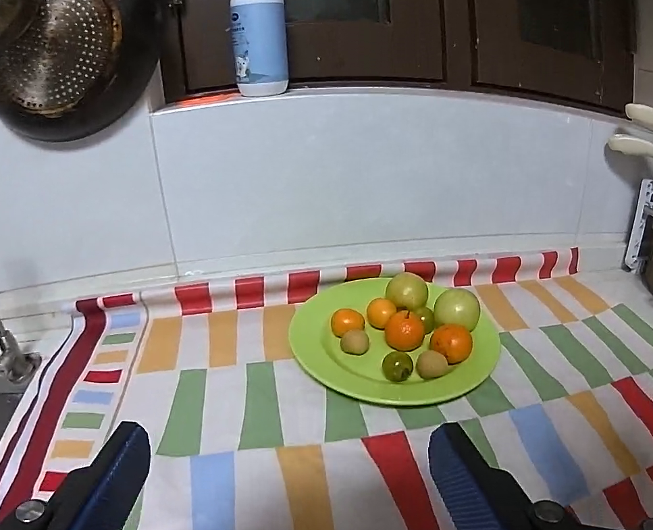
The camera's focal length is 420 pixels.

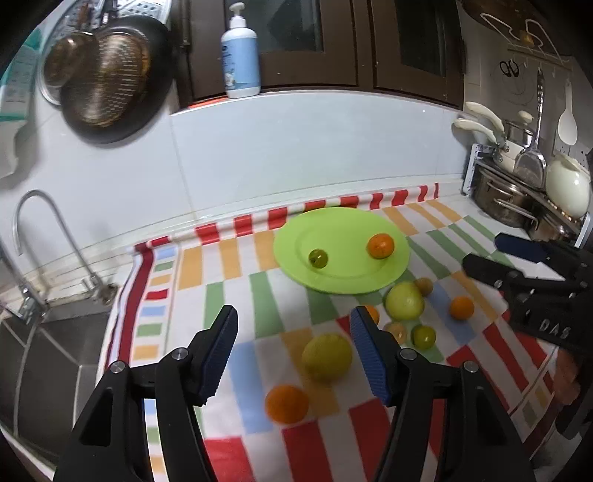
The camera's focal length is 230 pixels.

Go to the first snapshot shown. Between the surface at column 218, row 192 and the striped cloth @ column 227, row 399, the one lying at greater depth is the surface at column 218, row 192.
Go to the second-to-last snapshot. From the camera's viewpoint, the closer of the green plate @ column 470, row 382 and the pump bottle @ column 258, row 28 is the green plate.
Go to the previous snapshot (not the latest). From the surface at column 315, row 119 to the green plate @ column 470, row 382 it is 315 millimeters.
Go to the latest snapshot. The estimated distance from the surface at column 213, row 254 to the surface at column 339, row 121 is 331 millimeters.
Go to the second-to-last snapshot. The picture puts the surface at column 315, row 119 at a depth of 444 millimeters.
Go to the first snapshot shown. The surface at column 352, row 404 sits 347 millimeters from the camera.
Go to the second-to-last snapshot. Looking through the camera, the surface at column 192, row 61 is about 448 millimeters away.
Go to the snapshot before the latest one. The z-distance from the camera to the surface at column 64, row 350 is 416 millimeters.
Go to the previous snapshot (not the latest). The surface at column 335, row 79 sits 491 millimeters from the camera.
